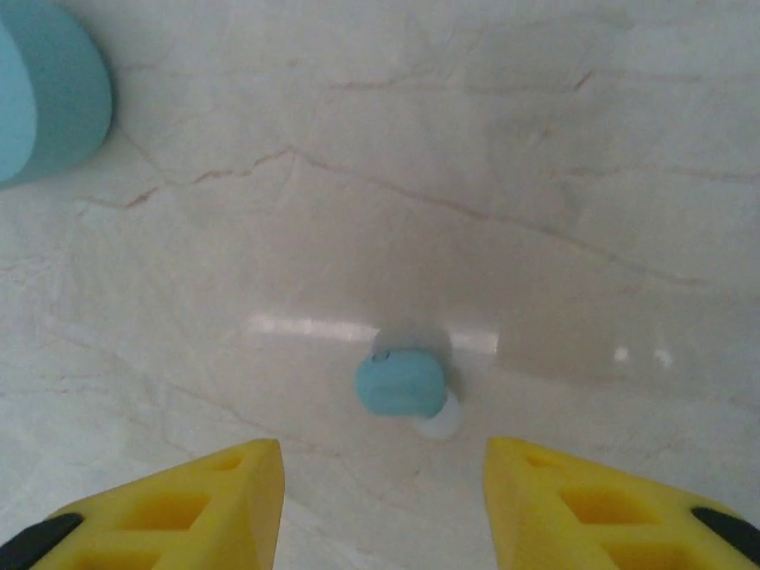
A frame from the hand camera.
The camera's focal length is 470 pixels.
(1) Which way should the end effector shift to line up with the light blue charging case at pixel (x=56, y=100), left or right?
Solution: left
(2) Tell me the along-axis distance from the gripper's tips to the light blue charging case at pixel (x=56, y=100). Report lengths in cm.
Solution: 3.3
